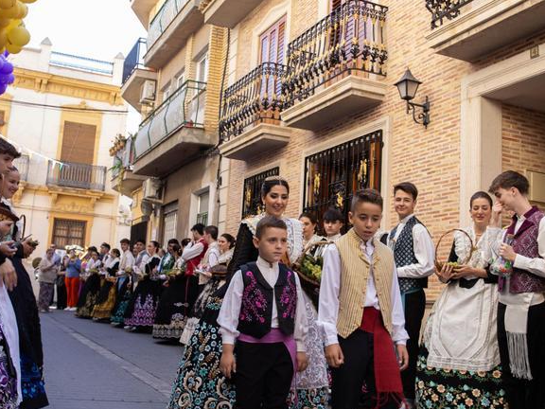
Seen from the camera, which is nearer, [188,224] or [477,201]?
[477,201]

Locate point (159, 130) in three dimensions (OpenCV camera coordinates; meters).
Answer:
(-3.27, -2.15, 19.66)

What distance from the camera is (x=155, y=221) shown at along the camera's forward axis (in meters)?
22.6

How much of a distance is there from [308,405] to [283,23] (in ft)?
37.3

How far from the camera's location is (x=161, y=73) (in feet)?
76.9

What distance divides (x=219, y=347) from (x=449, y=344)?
228 cm

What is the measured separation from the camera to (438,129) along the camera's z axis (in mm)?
9546

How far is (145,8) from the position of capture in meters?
26.2

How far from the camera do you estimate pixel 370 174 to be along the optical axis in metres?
11.0

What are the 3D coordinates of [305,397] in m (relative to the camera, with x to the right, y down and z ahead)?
(0.23, 1.34, 4.75)

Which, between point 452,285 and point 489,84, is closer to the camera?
point 452,285

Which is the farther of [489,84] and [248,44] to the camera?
[248,44]

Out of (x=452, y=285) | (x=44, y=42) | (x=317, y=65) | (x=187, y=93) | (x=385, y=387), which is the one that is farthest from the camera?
(x=44, y=42)

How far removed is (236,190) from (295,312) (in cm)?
1197

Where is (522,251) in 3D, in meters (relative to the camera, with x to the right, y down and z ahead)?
(2.08, 0.39, 5.68)

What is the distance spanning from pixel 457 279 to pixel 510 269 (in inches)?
26.7

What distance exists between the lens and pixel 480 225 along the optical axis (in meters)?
6.50

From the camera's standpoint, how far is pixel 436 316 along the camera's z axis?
629cm

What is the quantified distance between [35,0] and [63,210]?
26656mm

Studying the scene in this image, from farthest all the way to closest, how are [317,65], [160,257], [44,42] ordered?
[44,42] → [160,257] → [317,65]

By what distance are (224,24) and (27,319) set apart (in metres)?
13.4

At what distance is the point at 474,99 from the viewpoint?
8.91m

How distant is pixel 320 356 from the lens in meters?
4.81
